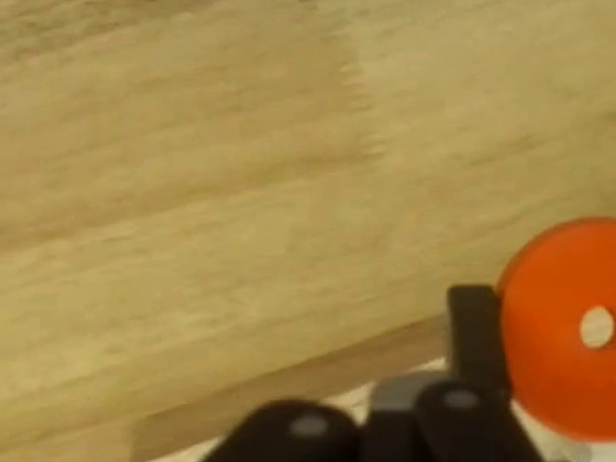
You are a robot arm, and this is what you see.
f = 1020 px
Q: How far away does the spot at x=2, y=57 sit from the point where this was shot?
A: 264 millimeters
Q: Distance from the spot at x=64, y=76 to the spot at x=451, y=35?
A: 100 millimeters
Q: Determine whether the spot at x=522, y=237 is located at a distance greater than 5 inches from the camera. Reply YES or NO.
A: YES
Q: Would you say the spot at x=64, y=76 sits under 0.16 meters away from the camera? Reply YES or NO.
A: NO
